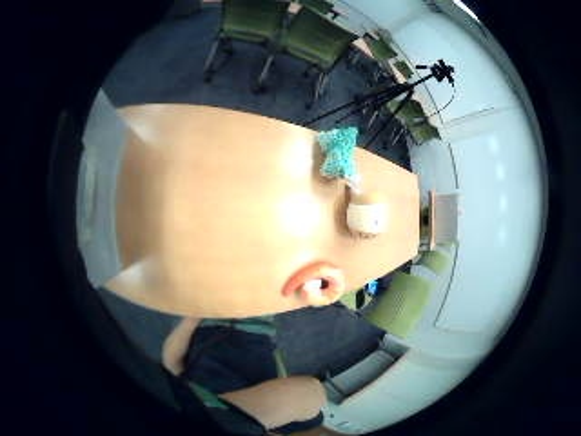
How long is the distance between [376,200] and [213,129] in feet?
1.323

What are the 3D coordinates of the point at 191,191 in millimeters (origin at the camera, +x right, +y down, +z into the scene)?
(-195, -34, 218)

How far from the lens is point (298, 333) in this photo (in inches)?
44.77

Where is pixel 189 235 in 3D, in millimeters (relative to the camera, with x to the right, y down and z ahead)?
(-198, 48, 215)

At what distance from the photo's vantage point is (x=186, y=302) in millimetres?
199

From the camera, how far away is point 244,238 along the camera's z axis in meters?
0.258

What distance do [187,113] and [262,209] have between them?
0.911ft

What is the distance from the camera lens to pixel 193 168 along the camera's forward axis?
0.219m

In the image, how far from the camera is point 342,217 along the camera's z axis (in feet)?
1.185

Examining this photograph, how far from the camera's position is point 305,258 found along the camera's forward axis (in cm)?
31.3

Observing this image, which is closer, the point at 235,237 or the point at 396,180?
the point at 235,237

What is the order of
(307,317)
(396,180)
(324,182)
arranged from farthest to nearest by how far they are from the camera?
1. (307,317)
2. (396,180)
3. (324,182)

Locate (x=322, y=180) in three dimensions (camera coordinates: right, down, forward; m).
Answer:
(0.069, -0.073, 0.337)

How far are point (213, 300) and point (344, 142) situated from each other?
46.0cm

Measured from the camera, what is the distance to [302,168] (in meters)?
0.315

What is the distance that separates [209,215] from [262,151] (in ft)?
0.556

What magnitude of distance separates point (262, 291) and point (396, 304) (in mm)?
1092

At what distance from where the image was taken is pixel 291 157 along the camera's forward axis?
0.304 meters

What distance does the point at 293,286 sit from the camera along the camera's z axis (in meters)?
0.284

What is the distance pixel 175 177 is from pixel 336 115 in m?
1.733

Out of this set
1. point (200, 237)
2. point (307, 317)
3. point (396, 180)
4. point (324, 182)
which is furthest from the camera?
point (307, 317)

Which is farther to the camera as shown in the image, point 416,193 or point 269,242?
point 416,193

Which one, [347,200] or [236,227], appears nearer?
[236,227]
